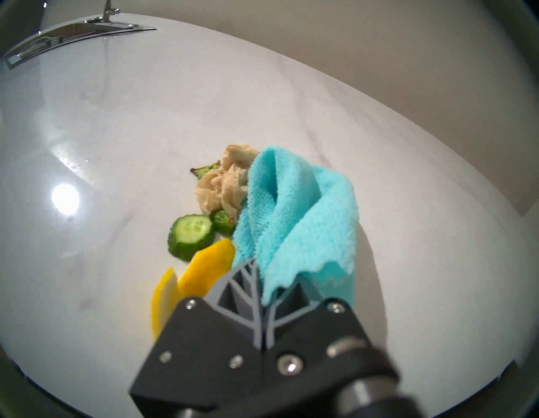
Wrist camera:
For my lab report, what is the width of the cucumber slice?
Best guess: 0.031 meters.

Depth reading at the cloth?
It's roughly 0.103 meters from the lens.

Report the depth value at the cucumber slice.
Estimated at 0.114 meters.

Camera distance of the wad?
That's 0.128 meters.

